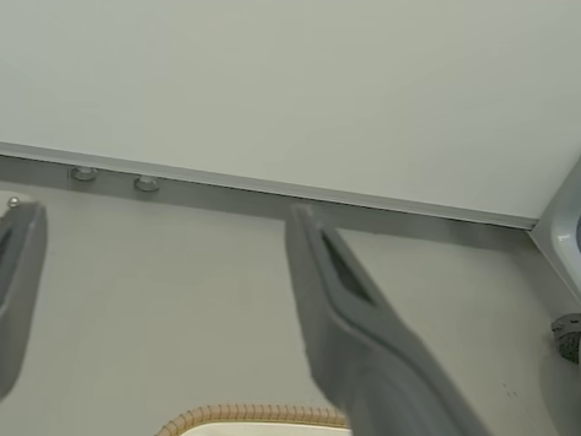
Input: At what distance from the camera does the spot at column 380, row 195 appear? Answer in centimeters. Just the number.
Output: 87.5
Input: Check whether the distance from the camera to the spot at column 397, row 435 exceeds 5 cm.
Output: yes
Input: Out of the spot at column 43, row 364 and the spot at column 102, row 132, which one is the farther away?
Output: spot at column 102, row 132
Input: In the actual world, the spot at column 318, row 297 is how far from the spot at column 102, row 132? Answer in centimeters. Just the number.
Output: 69.7
